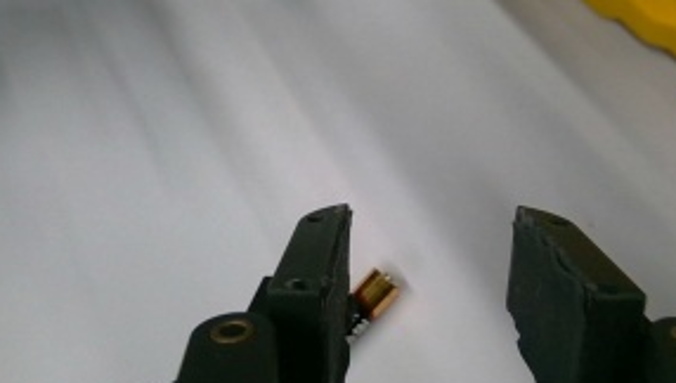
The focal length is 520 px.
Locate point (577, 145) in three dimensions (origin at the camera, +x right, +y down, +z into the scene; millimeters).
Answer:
(99, -19, 204)

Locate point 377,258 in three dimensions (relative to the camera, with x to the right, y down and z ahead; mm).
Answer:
(17, 28, 213)

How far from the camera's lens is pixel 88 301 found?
0.813 ft

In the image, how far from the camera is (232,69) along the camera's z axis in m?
0.272

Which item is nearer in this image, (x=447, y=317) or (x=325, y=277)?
(x=325, y=277)

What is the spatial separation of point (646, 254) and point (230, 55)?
0.217m

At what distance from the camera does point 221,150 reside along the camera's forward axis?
25.7cm

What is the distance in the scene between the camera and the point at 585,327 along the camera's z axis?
0.066 m

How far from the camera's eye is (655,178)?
0.191m

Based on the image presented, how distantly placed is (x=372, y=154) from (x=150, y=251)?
114 mm

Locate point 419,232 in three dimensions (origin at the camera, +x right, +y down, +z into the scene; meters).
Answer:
(0.034, 0.017, 0.212)

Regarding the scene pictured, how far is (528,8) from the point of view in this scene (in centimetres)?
23.4

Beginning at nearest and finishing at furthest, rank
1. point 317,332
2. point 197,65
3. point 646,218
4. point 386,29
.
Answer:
point 317,332 → point 646,218 → point 386,29 → point 197,65

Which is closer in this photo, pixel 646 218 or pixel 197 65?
pixel 646 218

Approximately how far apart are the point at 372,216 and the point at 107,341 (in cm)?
13.2

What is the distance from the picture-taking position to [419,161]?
0.223 metres

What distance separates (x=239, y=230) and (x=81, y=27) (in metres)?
0.174

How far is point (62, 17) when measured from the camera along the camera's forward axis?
12.71 inches

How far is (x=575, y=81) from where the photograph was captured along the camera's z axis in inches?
8.45

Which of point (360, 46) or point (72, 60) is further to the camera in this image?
point (72, 60)

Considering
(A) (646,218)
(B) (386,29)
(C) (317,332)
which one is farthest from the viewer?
(B) (386,29)

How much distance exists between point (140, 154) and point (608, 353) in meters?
0.248

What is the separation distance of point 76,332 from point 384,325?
0.145 m
